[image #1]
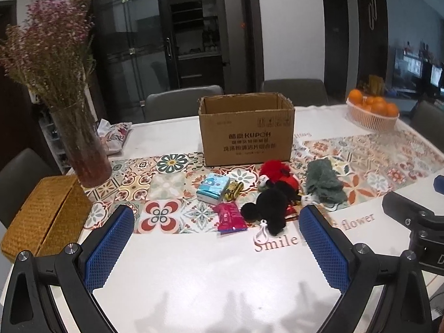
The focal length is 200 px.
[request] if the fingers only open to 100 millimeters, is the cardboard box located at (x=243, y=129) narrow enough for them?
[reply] No
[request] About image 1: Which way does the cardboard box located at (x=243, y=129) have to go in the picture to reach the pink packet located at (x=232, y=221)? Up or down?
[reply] down
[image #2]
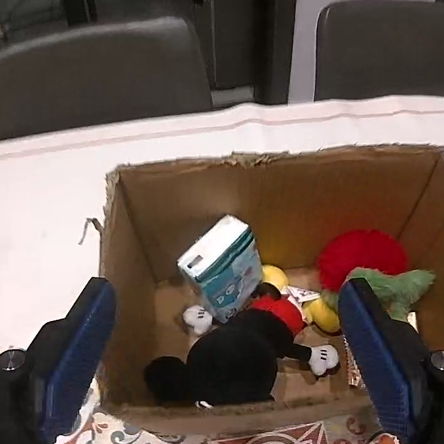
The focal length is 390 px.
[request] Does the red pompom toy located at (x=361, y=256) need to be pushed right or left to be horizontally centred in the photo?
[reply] left
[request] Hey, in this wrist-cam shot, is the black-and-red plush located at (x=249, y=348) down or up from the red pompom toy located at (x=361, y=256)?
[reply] down
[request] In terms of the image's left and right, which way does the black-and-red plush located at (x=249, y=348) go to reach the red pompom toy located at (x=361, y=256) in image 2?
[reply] right
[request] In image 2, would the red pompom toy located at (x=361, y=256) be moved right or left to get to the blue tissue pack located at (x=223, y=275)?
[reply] left
